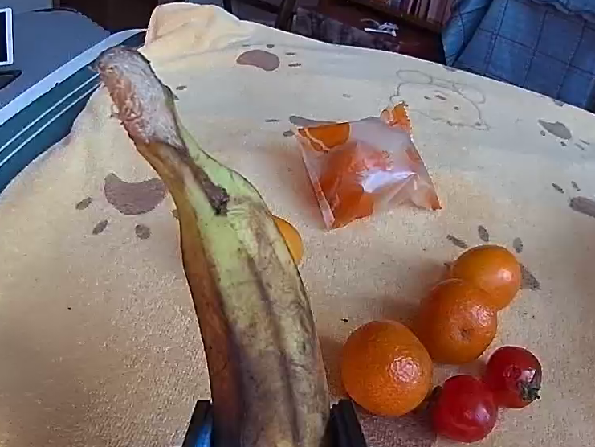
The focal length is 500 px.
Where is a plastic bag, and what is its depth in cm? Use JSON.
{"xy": [365, 165], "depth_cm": 28.1}
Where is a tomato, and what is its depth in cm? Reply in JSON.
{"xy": [512, 375], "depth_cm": 20.4}
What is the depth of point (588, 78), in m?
1.07
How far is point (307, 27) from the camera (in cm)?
171.6
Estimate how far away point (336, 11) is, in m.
1.74
